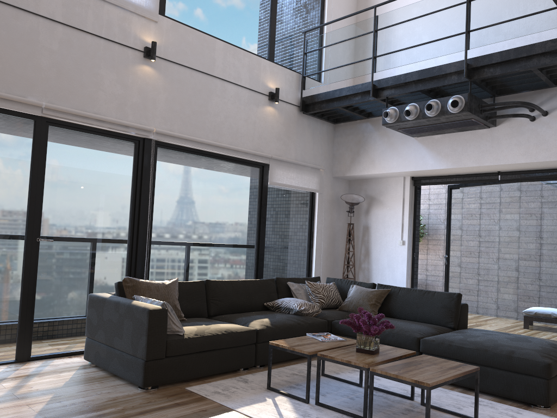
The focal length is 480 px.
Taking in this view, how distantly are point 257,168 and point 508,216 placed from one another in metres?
3.20

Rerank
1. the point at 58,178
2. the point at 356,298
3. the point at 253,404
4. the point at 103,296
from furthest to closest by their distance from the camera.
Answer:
the point at 356,298, the point at 58,178, the point at 103,296, the point at 253,404

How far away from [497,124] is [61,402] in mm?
4863

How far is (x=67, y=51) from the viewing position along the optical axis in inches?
164

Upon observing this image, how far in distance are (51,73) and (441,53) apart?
147 inches

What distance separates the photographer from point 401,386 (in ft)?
12.6

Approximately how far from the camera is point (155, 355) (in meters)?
3.41

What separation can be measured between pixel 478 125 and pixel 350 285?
7.35ft

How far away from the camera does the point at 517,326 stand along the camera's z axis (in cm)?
583

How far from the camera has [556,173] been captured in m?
5.23

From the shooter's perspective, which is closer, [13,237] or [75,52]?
[13,237]

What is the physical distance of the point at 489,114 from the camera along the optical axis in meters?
5.12

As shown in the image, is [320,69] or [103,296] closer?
[103,296]

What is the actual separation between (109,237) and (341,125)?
3627 millimetres

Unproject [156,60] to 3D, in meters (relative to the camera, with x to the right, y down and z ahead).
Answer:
(-1.22, -1.55, 4.80)

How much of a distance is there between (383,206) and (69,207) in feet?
13.3

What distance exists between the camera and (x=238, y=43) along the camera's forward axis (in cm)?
565

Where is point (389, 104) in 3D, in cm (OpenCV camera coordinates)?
(133, -134, 575)

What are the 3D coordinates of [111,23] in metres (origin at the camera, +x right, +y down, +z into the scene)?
(-1.55, -1.78, 4.46)

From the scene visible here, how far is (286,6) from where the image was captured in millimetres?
6230

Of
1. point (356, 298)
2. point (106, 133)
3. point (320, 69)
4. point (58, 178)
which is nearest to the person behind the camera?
point (58, 178)

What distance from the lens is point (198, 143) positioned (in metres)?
5.15
